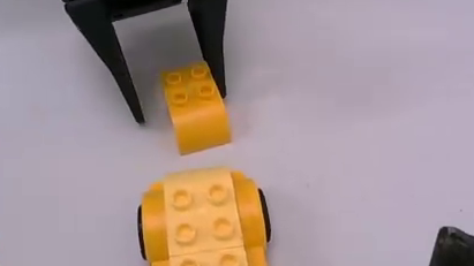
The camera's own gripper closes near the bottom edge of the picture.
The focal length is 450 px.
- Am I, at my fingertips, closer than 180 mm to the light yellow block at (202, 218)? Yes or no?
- Yes.
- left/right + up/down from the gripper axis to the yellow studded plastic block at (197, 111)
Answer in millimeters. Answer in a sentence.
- It's 7 mm to the left and 51 mm down.
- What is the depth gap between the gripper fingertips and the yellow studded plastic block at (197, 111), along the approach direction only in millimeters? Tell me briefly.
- 158 mm from the fingertips.
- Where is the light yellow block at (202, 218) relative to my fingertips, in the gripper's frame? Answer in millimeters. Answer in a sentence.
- Measured from the fingertips in the gripper frame, the light yellow block at (202, 218) lies 3 mm to the left, 63 mm down and 82 mm forward.
